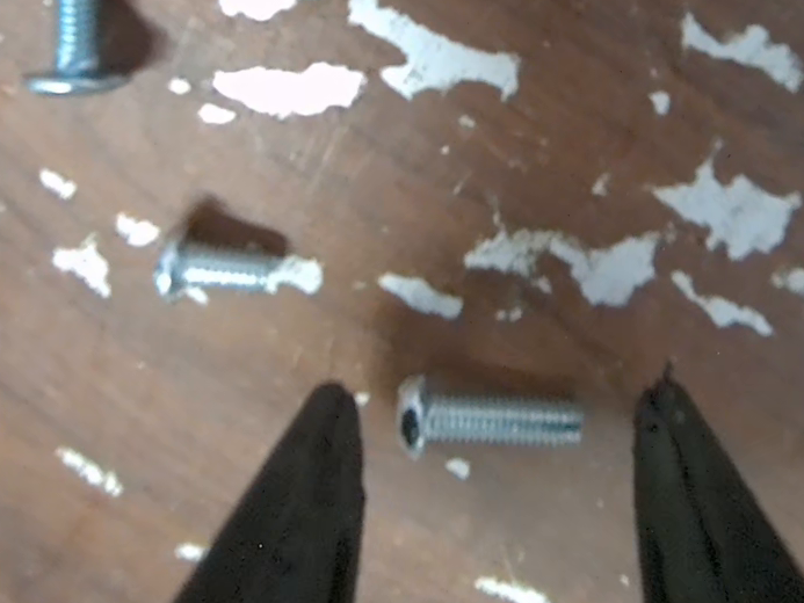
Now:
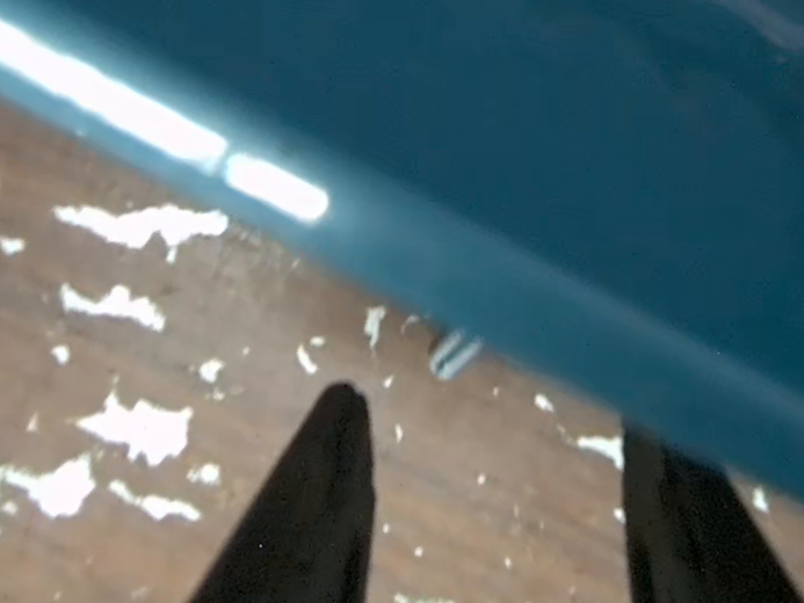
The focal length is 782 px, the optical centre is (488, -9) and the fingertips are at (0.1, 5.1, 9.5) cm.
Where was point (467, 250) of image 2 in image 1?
out of view
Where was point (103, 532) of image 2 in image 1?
[647, 333]
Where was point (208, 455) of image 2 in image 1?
[803, 258]
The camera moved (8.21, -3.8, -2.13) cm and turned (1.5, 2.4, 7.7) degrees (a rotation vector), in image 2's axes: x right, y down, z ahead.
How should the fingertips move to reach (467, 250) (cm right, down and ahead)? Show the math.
Match in image 1: out of view, so can't triangulate
Depth by eye ≈ 6.3 cm
Right of the camera = (x - centre x) * depth / focal length = (467 - 488) * 6.3 / 782 = -0.2 cm
Down from the camera = (y - centre y) * depth / focal length = (250 - (-9)) * 6.3 / 782 = 2.1 cm
From the fingertips = (right, down, depth) - fingertips = (-0.2, 2.1, 6.3) - (0.1, 5.1, 9.5) = (-0.3, -3.0, -3.2) cm
Between the fingers? no
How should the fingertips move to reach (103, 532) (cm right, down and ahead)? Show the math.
Match in image 1: (647, 333)
Lens distortion: small
Without the rotation = (647, 333) rotated by (-1.5, -2.4, -7.7) degrees = (661, 332)
Parallax in x = 661 - 103 = 558 px
Pixels from centre = 661 - 488 = 173 px
Depth = (focal length * move right - pixels from centre * move ahead) / parallax = (782 * 8.21 - 173 * (-2.13)) / 558 = (6420.22 - (-368.49)) / 558 = 6788.71 / 558 = 12.2 cm
Right of the camera ≈ -6.0 cm
Down from the camera ≈ 7.9 cm
From the fingertips = (right, down, depth) - fingertips = (-6.0, 7.9, 12.2) - (0.1, 5.1, 9.5) = (-6.1, 2.8, 2.7) cm
Between the fingers? no
